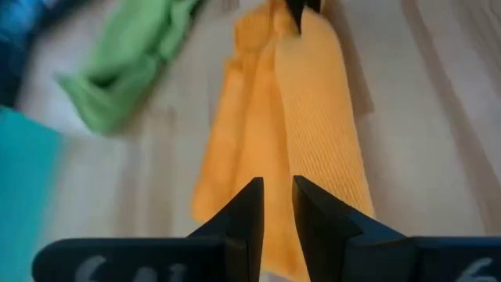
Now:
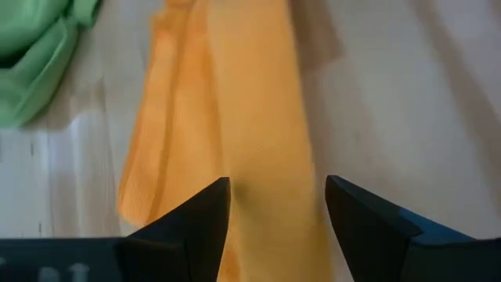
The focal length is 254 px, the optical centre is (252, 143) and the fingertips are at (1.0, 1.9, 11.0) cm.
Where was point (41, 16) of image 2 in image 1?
[135, 50]
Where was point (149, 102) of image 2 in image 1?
[220, 126]
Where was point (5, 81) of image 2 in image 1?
[100, 97]
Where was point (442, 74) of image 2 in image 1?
[453, 138]
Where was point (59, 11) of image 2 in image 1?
[148, 47]
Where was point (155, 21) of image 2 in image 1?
[229, 60]
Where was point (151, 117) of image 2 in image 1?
[222, 138]
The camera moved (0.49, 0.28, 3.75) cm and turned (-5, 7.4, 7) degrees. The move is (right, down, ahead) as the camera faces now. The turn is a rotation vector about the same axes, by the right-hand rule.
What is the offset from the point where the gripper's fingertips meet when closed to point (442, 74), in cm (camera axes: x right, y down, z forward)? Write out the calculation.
In image 1: (453, 138)
Lens distortion: small
With the camera's turn undone = (453, 138) rotated by (5, -7.4, -7) degrees = (403, 96)
Shift in x = 403 − 442 = -39 px
Pixels from centre = 403 − 252 = 151 px
Depth = (focal length × move right − pixels from centre × move ahead) ÷ shift = (254 × 0.49 − 151 × 3.75) ÷ (-39) = (124.46 − 566.25) ÷ (-39) = -441.79 ÷ (-39) = 11.3 cm
Right of the camera ≈ 8.6 cm
Down from the camera ≈ -3.1 cm
From the fingertips = (right, down, depth) − fingertips = (8.6, -3.1, 11.3) − (1.0, 1.9, 11.0) = (7.6, -5.0, 0.3) cm
Between the fingers? no
